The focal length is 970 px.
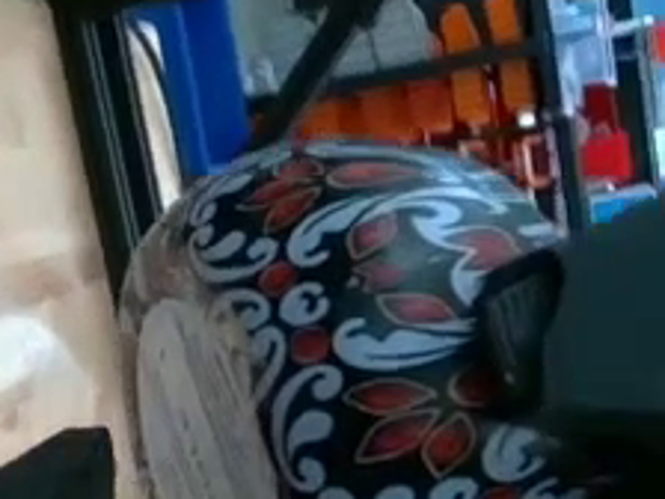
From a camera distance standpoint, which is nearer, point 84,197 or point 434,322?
point 434,322

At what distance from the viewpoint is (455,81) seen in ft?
8.786

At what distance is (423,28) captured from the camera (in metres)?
2.752

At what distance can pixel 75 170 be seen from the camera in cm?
62.5

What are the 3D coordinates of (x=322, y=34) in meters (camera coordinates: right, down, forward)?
(-0.008, -0.132, 0.604)

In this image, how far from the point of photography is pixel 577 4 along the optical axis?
2.726 m

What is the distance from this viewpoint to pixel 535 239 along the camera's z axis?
105mm

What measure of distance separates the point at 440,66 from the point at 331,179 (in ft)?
8.647

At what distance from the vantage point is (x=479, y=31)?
274.4 cm

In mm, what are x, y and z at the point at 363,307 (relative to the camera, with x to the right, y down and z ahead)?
(3, 5, 92)

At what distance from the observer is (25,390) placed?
1.707 ft

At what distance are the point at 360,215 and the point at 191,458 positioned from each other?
0.111 ft

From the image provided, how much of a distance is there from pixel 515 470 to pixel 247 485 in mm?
26

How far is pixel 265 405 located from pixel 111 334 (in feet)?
1.868

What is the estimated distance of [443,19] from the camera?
2.758m

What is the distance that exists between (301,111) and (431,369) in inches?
20.92

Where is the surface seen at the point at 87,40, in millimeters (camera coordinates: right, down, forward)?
(-163, -138, 637)

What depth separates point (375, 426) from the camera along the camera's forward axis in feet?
0.292

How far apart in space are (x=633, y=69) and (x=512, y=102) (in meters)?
1.209
